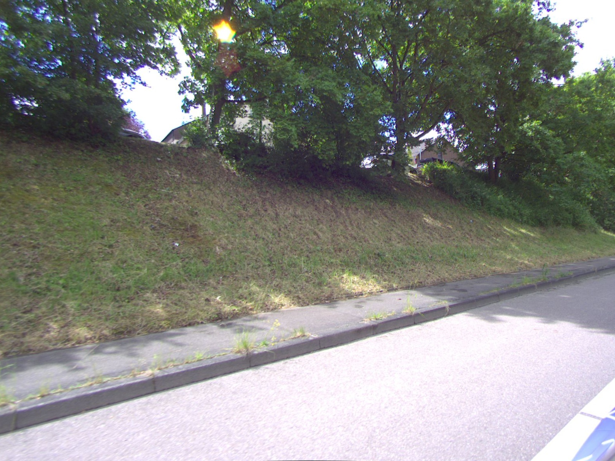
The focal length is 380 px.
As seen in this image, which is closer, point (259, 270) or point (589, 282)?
point (259, 270)

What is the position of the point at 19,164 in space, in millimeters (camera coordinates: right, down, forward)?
(-6442, -1426, 8588)

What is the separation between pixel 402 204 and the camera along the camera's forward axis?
1568 centimetres

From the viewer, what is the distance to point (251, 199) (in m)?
11.1

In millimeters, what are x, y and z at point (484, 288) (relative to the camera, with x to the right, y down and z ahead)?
(3847, 1212, 8275)

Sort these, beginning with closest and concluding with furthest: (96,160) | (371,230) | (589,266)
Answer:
(96,160), (371,230), (589,266)

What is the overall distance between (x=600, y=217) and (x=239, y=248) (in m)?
32.3

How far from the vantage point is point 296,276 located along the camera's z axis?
7782 millimetres

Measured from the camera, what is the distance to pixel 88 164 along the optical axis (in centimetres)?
965

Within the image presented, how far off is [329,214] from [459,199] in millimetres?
10516

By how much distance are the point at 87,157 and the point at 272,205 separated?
4.97m

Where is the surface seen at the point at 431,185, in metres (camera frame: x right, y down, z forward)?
(6.67, -2.31, 20.36)

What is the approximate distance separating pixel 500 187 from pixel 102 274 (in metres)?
22.6

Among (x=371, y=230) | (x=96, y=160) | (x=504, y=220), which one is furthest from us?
(x=504, y=220)

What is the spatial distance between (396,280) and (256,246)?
328cm

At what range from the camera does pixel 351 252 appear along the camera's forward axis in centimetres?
992

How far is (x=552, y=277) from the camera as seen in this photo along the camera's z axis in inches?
395

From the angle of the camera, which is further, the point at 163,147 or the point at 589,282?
the point at 163,147

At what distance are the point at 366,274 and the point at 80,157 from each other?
773cm

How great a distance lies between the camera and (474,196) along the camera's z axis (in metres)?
20.5

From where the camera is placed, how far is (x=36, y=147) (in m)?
9.47

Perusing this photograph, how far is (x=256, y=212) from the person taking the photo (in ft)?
34.2
